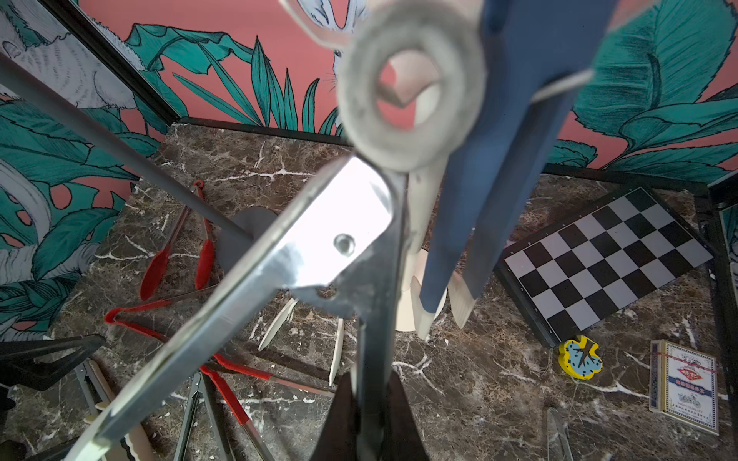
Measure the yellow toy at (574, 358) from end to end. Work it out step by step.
Physical span ≈ 5.3 cm
Endpoints: (559, 362), (596, 354)
Apparent span = sqrt((596 - 559)^2 + (362 - 354)^2) = 38 px
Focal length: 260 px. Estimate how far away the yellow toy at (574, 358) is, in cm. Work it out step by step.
Depth = focal length * physical span / apparent span = 260 * 5.3 / 38 = 36.3 cm
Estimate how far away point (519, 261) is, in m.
0.410
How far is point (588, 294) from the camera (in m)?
0.380
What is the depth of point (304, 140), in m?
0.591
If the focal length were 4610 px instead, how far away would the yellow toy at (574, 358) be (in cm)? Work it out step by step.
Depth = focal length * physical span / apparent span = 4610 * 5.3 / 38 = 643.0 cm
